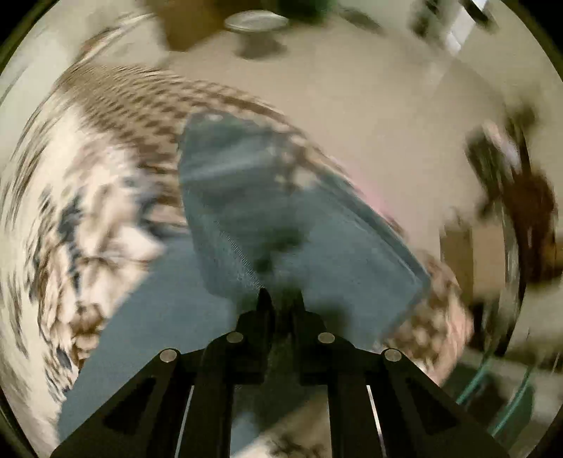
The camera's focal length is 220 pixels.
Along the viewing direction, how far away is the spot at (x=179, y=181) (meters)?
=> About 0.151 meters
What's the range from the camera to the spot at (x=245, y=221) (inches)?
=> About 5.1 inches
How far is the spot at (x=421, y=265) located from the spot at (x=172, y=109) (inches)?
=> About 10.6 inches
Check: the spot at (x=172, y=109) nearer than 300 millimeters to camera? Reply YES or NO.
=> YES
